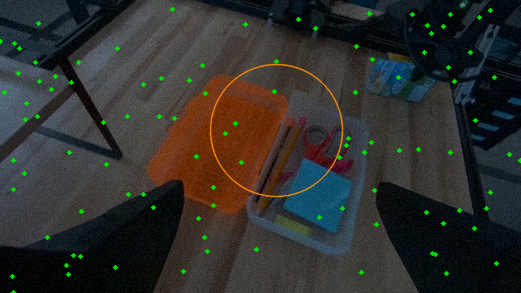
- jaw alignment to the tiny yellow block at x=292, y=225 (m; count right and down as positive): +0.03, +0.15
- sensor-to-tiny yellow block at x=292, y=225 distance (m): 0.34
